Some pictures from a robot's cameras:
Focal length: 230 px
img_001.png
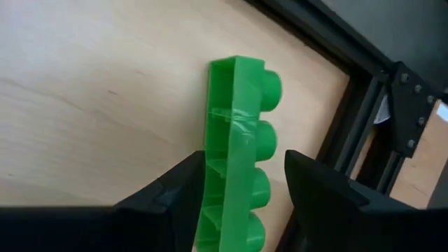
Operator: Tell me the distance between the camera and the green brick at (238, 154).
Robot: 11.4 centimeters
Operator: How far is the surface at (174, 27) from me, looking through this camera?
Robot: 13.0 centimeters
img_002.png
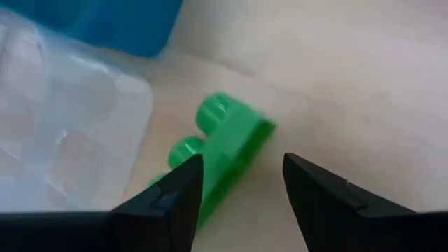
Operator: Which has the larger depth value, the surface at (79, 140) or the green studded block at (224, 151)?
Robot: The surface at (79, 140)
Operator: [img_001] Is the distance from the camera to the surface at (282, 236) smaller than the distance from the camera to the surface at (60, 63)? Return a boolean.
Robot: False
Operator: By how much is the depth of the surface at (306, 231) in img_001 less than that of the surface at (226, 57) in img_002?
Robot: 6.5 centimeters
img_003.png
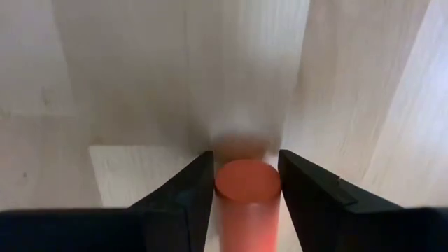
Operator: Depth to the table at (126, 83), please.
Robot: 9.5 centimeters
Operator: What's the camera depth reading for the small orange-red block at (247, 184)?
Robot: 9.5 centimeters
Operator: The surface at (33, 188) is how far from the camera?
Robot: 11.4 centimeters
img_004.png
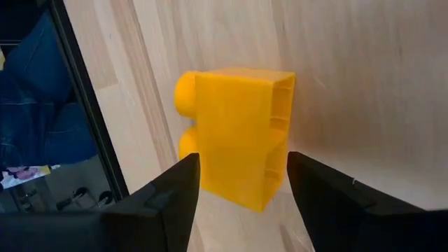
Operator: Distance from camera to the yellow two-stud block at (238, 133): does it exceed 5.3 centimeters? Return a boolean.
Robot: True
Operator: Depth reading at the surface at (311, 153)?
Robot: 11.9 centimeters
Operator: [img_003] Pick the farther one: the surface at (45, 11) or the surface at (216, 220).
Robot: The surface at (216, 220)
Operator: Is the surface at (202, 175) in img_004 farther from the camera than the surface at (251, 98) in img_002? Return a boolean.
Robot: False
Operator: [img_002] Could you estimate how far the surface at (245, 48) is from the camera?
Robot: 14.7 centimeters
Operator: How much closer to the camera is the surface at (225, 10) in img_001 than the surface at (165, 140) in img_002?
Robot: 2.8 centimeters
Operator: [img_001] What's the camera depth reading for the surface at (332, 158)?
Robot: 17.9 centimeters
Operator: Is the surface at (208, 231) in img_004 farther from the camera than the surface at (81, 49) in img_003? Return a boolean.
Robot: True
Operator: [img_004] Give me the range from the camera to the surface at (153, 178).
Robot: 21.0 centimeters
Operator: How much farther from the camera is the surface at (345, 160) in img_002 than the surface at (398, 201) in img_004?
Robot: 6.5 centimeters
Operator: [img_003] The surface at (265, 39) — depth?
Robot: 9.2 centimeters
